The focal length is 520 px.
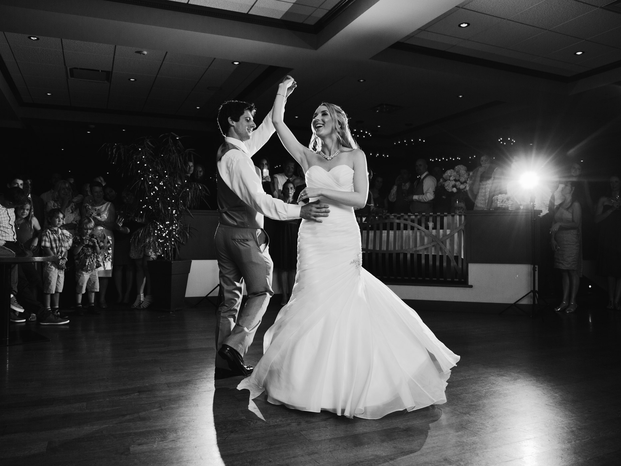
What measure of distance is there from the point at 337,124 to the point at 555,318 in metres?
4.37

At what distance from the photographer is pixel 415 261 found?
23.1 feet

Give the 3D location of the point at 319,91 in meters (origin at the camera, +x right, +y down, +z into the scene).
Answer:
(0.16, -2.44, 8.91)

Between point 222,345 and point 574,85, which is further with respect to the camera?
point 574,85

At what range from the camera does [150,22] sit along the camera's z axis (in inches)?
234

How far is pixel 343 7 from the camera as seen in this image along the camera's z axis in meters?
5.97

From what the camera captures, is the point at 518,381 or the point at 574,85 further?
the point at 574,85

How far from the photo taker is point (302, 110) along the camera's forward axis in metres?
10.2

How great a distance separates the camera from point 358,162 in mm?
3014

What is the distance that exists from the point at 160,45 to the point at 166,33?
410 mm

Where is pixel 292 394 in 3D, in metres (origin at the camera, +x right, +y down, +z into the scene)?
(-0.09, 0.84, 2.67)

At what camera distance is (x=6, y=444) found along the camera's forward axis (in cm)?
226

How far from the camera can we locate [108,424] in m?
2.52

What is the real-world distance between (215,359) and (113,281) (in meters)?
4.53

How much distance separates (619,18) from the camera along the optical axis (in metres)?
6.21

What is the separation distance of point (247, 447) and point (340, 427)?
0.48 metres

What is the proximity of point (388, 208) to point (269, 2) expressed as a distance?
16.5ft

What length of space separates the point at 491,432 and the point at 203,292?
538 centimetres

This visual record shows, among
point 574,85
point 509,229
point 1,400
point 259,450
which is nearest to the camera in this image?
point 259,450

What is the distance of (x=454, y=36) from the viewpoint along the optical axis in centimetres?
691

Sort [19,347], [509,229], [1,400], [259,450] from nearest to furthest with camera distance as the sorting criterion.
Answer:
[259,450] → [1,400] → [19,347] → [509,229]

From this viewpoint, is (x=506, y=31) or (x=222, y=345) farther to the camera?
(x=506, y=31)

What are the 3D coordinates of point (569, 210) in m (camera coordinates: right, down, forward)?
(3.43, -0.30, 6.83)
